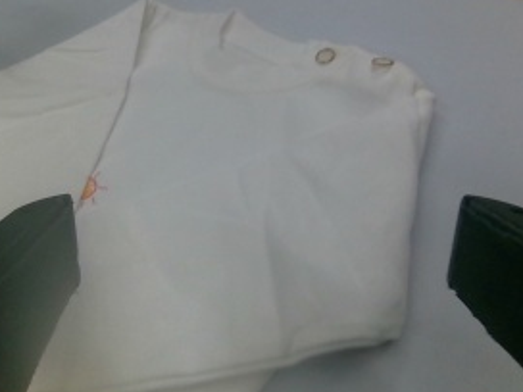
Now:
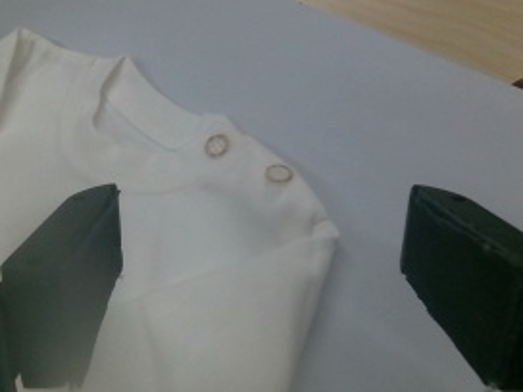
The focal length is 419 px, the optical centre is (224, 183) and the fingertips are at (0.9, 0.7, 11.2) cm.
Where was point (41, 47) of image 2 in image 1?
[162, 10]
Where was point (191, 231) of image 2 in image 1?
[315, 108]
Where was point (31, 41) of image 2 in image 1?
[154, 6]
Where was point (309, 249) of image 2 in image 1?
[415, 103]
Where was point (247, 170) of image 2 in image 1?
[354, 65]
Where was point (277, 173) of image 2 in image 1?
[382, 61]
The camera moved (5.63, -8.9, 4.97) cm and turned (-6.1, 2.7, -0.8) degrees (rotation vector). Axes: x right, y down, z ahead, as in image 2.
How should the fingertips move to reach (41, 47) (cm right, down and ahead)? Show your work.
Same point in image 1: (162, 10)
Lens distortion: small
With the camera's turn undone = (162, 10) rotated by (6.1, -2.7, 0.8) degrees = (141, -48)
Parallax in x = 141 − 41 = 100 px
Pixels from centre = 141 − 224 = -83 px
Depth = (focal length × move right − pixels from centre × move ahead) / parallax = (419 × 5.63 − (-83) × 4.97) / 100 = (2358.97 − (-412.51)) / 100 = 2771.48 / 100 = 27.7 cm
Right of the camera = (x − centre x) × depth / focal length = (41 − 224) × 27.7 / 419 = -12.1 cm
Down from the camera = (y − centre y) × depth / focal length = (47 − 183) × 27.7 / 419 = -9.0 cm
Offset = (right, down, depth) − fingertips = (-12.1, -9.0, 27.7) − (0.9, 0.7, 11.2) = (-13.0, -9.7, 16.5) cm
Between the fingers? no
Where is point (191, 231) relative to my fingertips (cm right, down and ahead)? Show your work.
Same point in image 1: (315, 108)
Lens distortion: small
With the camera's turn undone = (315, 108) rotated by (6.1, -2.7, 0.8) degrees = (298, 63)
Parallax in y = 63 − 231 = -168 px
Pixels from centre = 63 − 183 = -120 px
Depth = (focal length × move down − pixels from centre × move ahead) / parallax = (419 × (-8.9) − (-120) × 4.97) / (-168) = (-3729.1 − (-596.4)) / (-168) = -3132.7 / (-168) = 18.6 cm
Right of the camera = (x − centre x) × depth / focal length = (191 − 224) × 18.6 / 419 = -1.5 cm
Down from the camera = (y − centre y) × depth / focal length = (231 − 183) × 18.6 / 419 = 2.1 cm
Offset = (right, down, depth) − fingertips = (-1.5, 2.1, 18.6) − (0.9, 0.7, 11.2) = (-2.4, 1.4, 7.4) cm
Between the fingers? no
